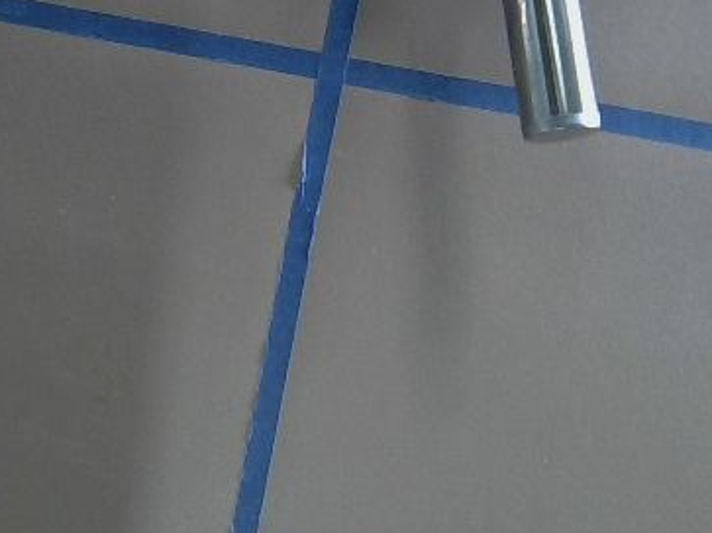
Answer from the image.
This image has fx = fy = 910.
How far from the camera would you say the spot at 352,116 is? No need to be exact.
about 34 cm
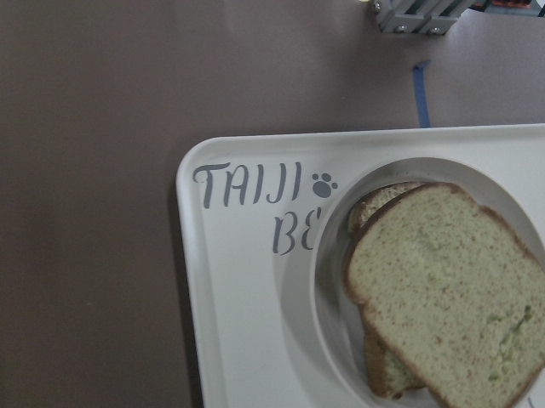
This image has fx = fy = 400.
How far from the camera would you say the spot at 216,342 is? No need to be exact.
about 26 cm
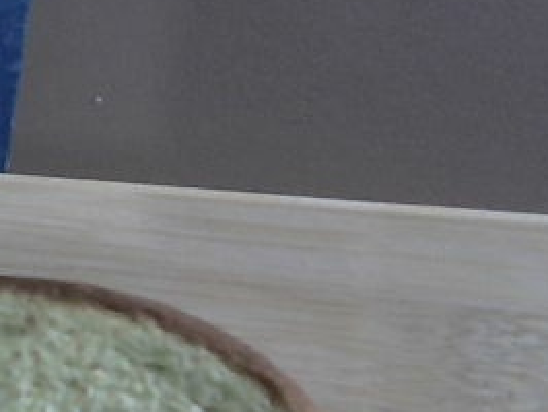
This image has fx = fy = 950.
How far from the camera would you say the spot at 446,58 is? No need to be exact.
about 19 cm
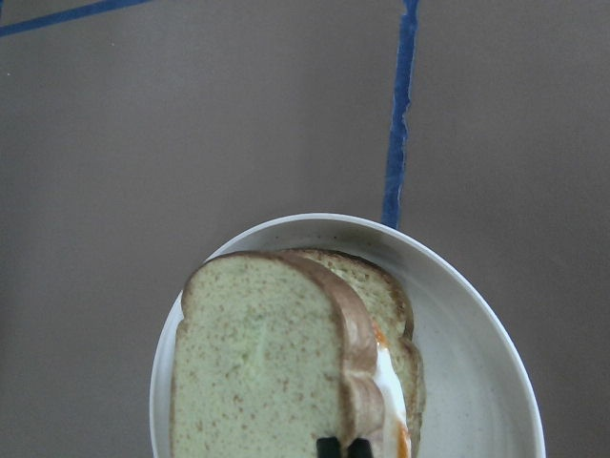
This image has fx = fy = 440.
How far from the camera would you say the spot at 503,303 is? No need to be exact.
about 20 cm
